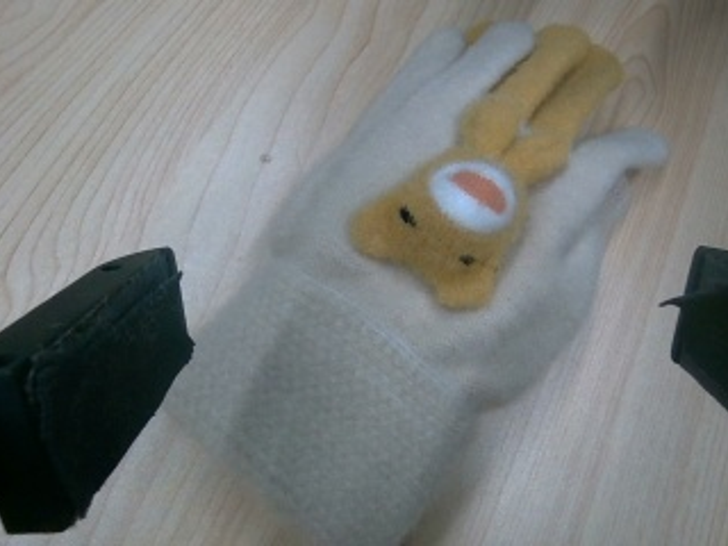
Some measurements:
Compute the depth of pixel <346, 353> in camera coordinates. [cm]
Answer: The estimated depth of pixel <346, 353> from the camera is 12.2cm.
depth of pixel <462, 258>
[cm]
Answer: Relative to the camera, pixel <462, 258> sits at a depth of 12.2cm.
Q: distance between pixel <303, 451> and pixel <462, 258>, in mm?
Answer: Going straight from pixel <303, 451> to pixel <462, 258> covers 61mm.
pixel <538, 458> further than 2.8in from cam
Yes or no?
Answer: Yes.
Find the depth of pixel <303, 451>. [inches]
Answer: In this image, the depth of pixel <303, 451> is roughly 4.7in.
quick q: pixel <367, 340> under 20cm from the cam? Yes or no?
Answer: Yes.
